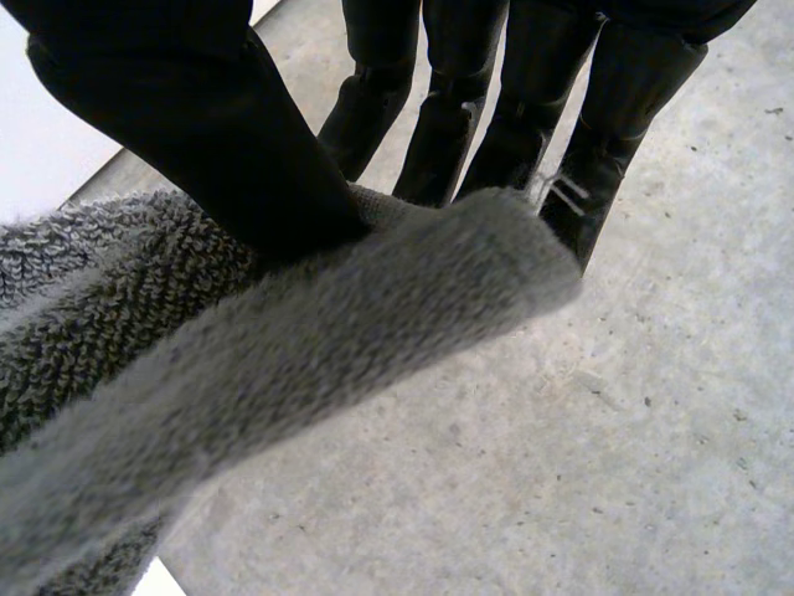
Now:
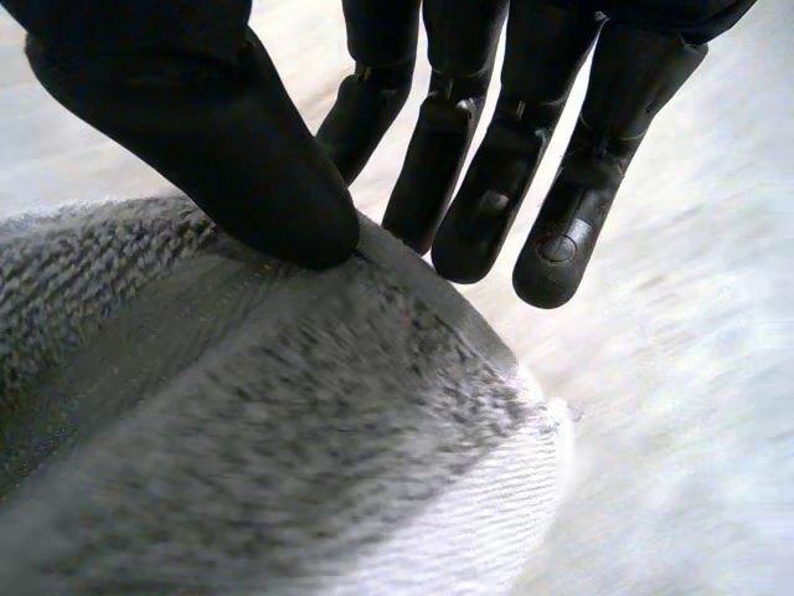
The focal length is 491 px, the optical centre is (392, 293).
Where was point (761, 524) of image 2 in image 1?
out of view
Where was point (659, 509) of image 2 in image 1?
out of view
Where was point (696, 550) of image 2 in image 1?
out of view
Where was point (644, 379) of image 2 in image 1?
out of view
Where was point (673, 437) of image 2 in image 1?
out of view
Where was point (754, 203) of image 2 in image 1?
out of view
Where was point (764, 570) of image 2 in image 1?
out of view
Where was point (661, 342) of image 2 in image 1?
out of view
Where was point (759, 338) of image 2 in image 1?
out of view
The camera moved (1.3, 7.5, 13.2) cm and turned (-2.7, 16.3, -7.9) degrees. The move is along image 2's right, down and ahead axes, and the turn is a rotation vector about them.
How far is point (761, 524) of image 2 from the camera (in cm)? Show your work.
Match in image 1: out of view, so can't triangulate
Depth by eye ≈ 56.0 cm
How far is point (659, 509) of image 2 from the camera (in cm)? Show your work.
Match in image 1: out of view, so can't triangulate
Depth by eye ≈ 55.5 cm
